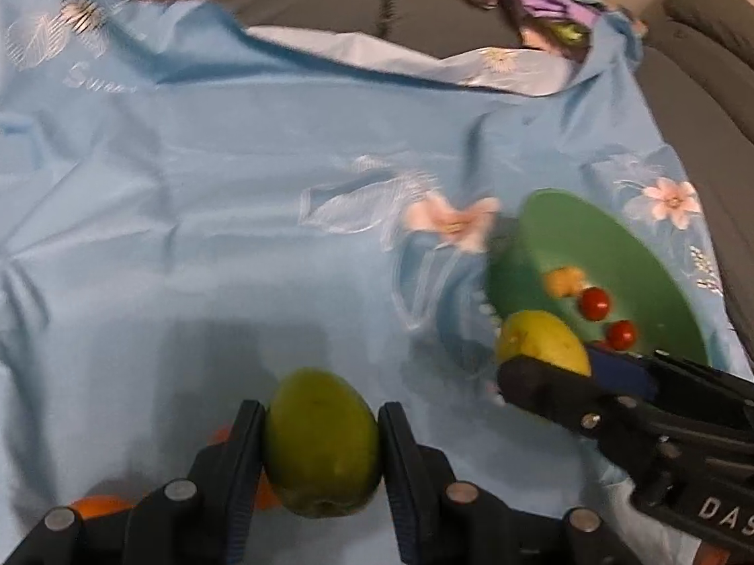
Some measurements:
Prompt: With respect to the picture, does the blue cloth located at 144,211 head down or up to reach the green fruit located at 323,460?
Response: down

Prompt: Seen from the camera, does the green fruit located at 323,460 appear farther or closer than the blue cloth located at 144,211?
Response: closer

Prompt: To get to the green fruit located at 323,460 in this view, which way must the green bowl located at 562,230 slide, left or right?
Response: left

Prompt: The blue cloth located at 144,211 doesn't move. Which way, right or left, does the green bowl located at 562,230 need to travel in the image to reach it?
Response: left

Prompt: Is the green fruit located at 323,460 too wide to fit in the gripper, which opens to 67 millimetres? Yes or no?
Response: no

